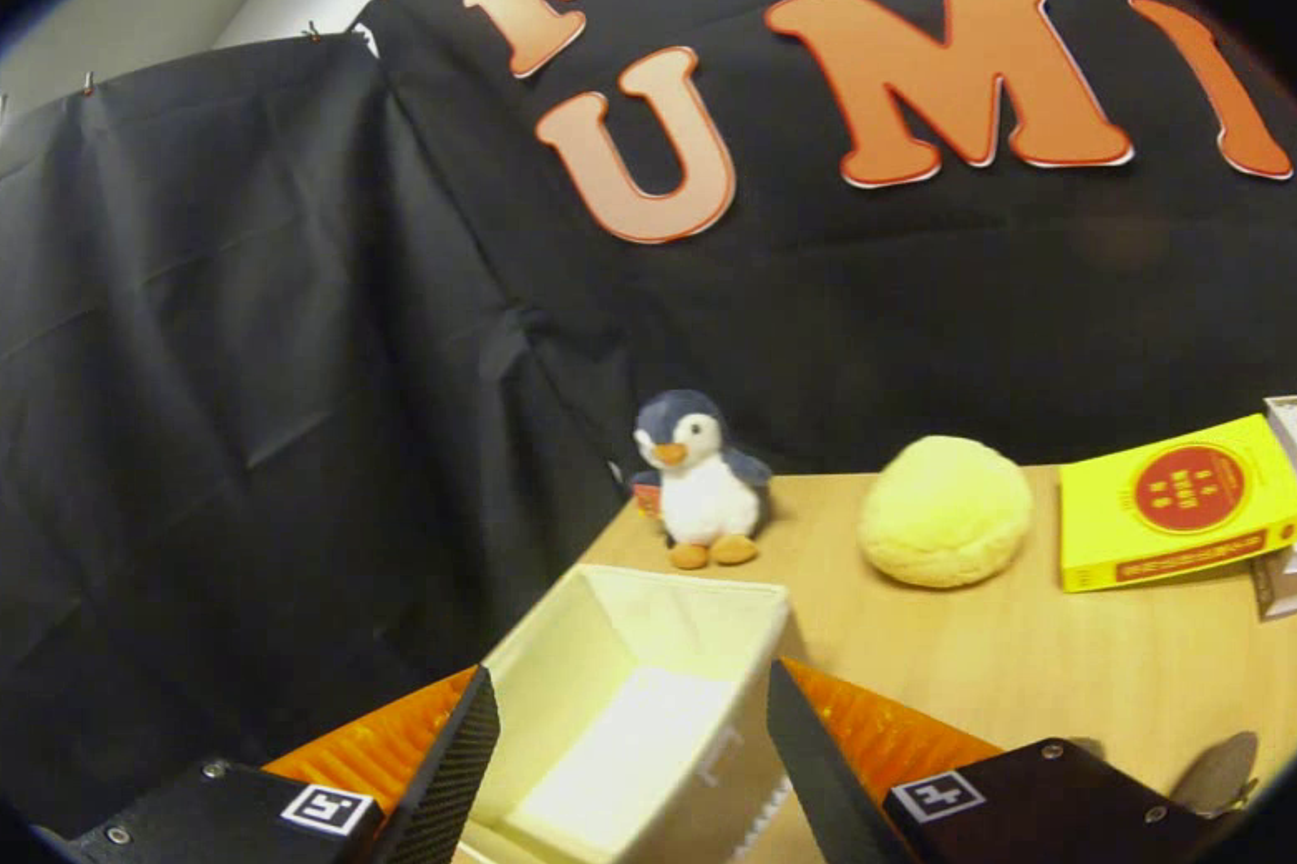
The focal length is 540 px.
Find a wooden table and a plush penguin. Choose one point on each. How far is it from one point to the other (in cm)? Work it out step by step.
Wooden table: at (1044, 680), depth ~ 30.4 cm
Plush penguin: at (699, 478), depth ~ 60.6 cm
Offset across the image ~ 31.0 cm
Depth offset = 60.6 - 30.4 = 30.2 cm
Distance = sqrt(offset across the image**2 + depth offset**2) = sqrt(31.0**2 + 30.2**2) = 43.3 cm
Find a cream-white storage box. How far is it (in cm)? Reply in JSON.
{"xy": [712, 612], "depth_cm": 37.1}
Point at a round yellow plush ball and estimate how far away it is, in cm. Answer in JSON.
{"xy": [944, 509], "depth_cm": 41.2}
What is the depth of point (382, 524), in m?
0.881
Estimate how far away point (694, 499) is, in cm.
61.1
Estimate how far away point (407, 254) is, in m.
0.921
